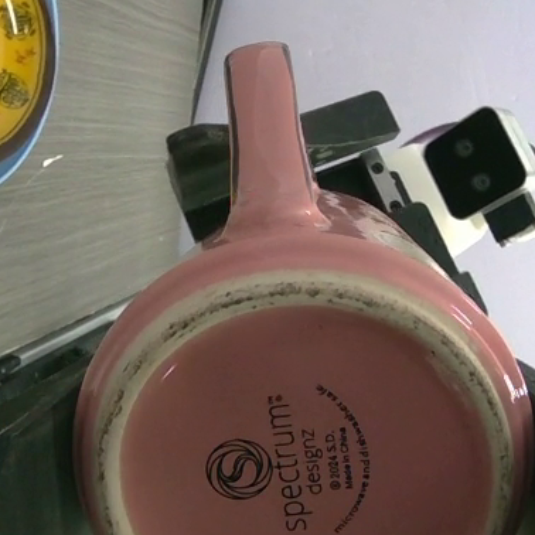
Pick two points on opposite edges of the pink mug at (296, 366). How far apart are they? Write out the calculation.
Real span: about 7.5 cm
Endpoints: (90, 521), (433, 264)
Span in the image = sqrt((433 - 90)^2 + (521 - 264)^2) = 429 px
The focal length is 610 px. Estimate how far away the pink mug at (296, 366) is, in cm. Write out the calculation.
Distance = focal length * real span / span in the image = 610 * 7.5 / 429 = 10.7 cm
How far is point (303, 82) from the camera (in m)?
0.759
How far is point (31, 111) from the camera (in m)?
0.400
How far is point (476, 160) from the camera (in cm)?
28.7
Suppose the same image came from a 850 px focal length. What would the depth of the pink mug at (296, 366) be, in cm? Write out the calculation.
Distance = focal length * real span / span in the image = 850 * 7.5 / 429 = 14.9 cm
